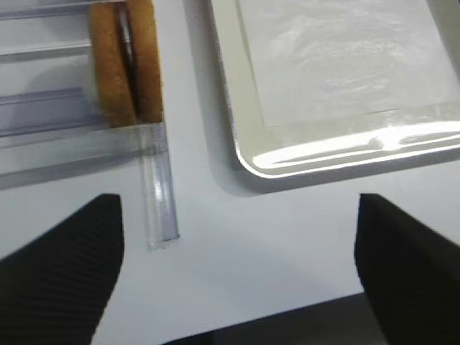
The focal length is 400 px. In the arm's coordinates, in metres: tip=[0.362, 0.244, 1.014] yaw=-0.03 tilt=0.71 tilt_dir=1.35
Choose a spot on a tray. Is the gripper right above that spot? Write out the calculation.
Tray: at (247, 148)
Going straight down, the gripper lands at: (195, 248)
Offset right in the image ≈ 0.043 m
Offset up in the image ≈ 0.082 m
Image right, in the arm's axes = (cos(yaw), sin(yaw)) = (cos(-0.03), sin(-0.03)) = (1.000, -0.030)
Image up, in the arm's axes = (-sin(yaw), cos(yaw)) = (0.030, 1.000)
Move = offset right × image right + offset up × image up = 0.043 × (1.000, -0.030) + 0.082 × (0.030, 1.000) = (0.045, 0.081) m
New position = tip + move = (0.362, 0.244) + (0.045, 0.081) = (0.407, 0.325) m
Length of the move = √(0.045² + 0.081²) = 0.093 m
Lined up (within 0.02 m)? 0.093 ≥ 0.02, so no
